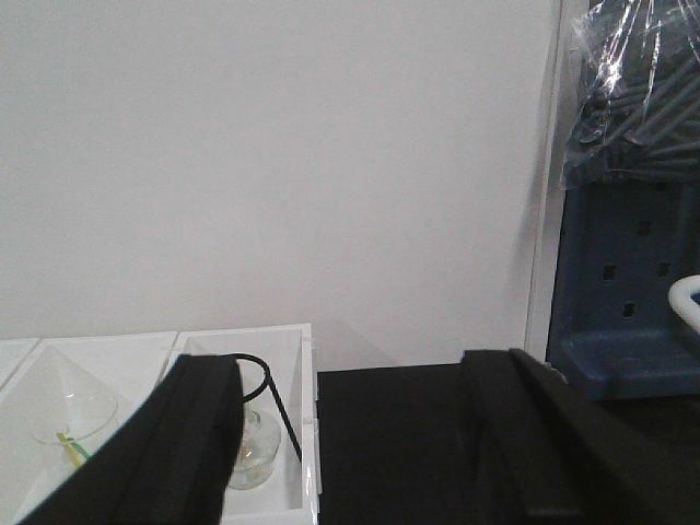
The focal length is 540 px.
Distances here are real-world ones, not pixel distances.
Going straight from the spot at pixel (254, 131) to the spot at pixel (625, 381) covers 526 mm.
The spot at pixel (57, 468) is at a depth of 538 mm.
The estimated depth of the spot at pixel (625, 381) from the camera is 640 mm.
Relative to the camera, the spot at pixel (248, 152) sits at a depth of 634 mm.
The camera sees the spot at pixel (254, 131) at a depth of 625 mm.
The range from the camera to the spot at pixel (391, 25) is 592 mm.
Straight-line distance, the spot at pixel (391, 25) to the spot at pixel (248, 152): 214 mm.
